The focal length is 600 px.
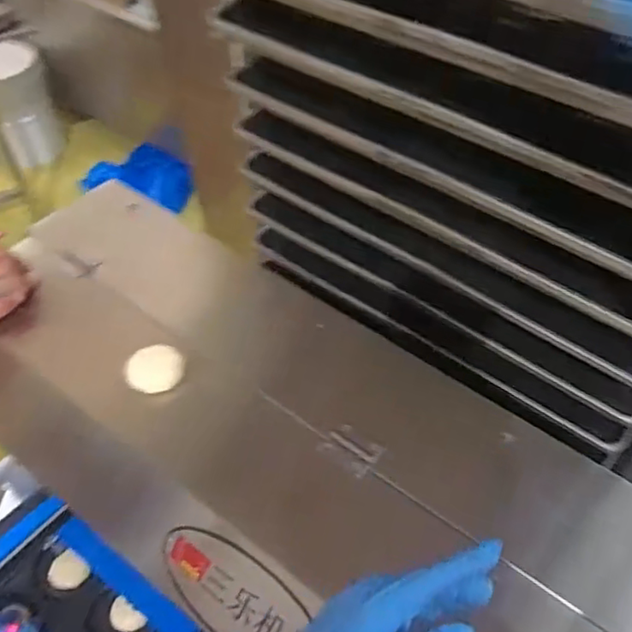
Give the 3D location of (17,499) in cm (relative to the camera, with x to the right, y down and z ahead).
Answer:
(-45.9, 28.7, 96.3)

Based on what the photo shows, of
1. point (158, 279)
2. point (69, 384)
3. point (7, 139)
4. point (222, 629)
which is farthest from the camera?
point (7, 139)

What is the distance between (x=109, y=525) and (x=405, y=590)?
0.691 meters

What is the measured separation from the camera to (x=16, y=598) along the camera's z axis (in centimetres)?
85.8

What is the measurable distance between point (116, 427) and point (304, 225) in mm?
408

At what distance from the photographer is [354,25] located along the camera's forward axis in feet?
1.787

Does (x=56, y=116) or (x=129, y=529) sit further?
(x=56, y=116)

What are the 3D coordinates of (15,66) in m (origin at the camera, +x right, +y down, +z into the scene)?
(-1.061, -0.882, 2.327)

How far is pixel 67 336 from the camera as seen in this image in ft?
2.655

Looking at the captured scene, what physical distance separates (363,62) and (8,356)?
58.2 centimetres

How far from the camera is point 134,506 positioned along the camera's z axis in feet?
3.099

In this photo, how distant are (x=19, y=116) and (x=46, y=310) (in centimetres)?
197.0

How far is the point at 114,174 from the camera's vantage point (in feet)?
8.094

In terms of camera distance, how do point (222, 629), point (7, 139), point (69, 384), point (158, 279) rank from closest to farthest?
1. point (222, 629)
2. point (69, 384)
3. point (158, 279)
4. point (7, 139)

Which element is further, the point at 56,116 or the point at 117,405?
the point at 56,116

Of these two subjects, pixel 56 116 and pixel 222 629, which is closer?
pixel 222 629

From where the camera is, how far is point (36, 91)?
249.5 cm

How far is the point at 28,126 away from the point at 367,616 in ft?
8.443

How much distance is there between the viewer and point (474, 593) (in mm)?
404

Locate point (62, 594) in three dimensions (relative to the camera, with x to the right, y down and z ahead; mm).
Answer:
(-356, 395, 863)

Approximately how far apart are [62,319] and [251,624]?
455mm

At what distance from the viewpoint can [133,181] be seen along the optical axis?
2488 millimetres

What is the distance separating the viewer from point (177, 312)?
1.141 m
